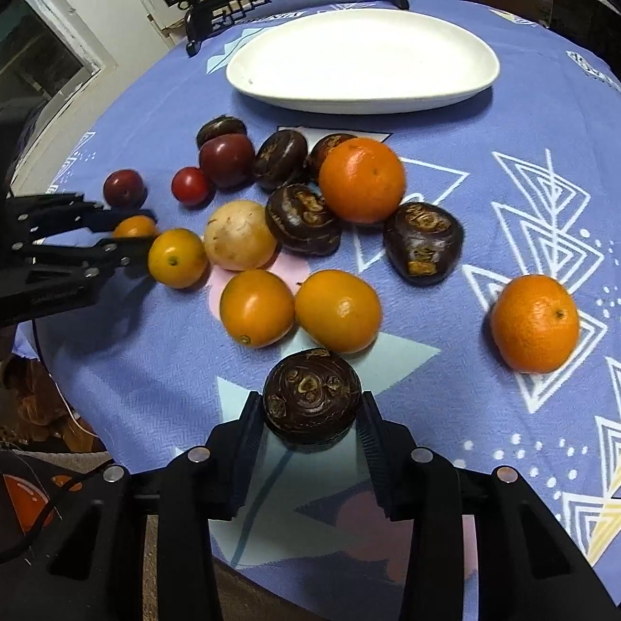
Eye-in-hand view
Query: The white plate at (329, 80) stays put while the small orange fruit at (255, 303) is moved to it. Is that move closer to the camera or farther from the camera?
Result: farther
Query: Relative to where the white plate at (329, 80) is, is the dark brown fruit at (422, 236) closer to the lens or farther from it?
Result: closer
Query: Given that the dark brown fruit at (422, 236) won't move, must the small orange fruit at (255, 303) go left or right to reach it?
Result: right
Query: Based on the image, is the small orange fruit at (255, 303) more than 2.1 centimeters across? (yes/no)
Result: yes
